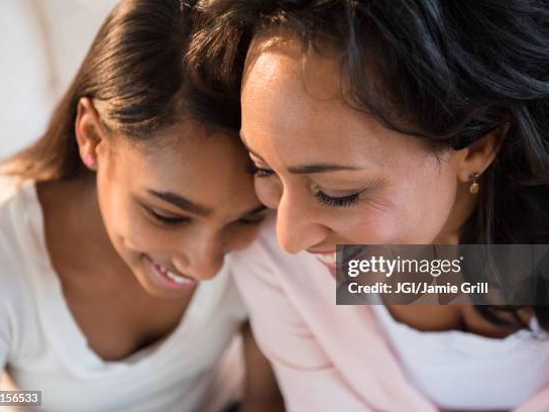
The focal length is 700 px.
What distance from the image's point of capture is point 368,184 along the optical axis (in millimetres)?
649

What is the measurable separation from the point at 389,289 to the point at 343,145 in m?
0.28

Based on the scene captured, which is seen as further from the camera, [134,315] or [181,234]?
[134,315]

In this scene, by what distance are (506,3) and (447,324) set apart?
443mm

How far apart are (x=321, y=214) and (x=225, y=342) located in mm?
467

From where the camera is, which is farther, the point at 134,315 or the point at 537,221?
the point at 134,315

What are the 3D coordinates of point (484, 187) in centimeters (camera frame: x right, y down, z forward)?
(23, -2, 75)

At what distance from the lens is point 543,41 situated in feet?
2.01

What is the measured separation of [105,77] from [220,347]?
48cm

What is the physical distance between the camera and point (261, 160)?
2.22 feet

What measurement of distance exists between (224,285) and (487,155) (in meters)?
0.46

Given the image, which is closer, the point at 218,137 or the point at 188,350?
the point at 218,137

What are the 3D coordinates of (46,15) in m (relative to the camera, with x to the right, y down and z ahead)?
(-0.42, -0.35, 1.30)

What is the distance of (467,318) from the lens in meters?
0.89

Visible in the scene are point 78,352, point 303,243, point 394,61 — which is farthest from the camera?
point 78,352

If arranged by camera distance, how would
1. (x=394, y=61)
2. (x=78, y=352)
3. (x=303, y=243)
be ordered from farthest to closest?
(x=78, y=352)
(x=303, y=243)
(x=394, y=61)

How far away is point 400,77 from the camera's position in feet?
1.94

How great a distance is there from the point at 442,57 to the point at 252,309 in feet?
1.74

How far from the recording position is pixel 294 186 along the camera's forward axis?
0.67 m

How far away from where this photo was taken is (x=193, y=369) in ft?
3.47

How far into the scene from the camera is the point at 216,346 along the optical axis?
41.9 inches

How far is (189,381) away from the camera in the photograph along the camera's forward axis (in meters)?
1.08

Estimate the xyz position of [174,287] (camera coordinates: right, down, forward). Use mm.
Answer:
(-129, 104, 900)
